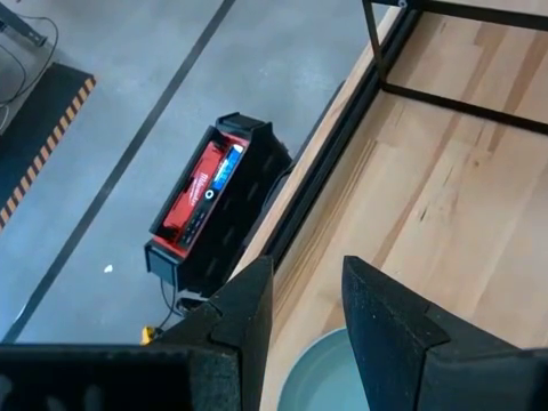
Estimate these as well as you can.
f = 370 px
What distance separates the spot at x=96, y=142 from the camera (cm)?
194.7 cm
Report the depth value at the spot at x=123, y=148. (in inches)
72.9 in
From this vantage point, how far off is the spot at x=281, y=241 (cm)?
39.8 cm
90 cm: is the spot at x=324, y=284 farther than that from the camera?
nope
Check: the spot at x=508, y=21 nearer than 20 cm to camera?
nope
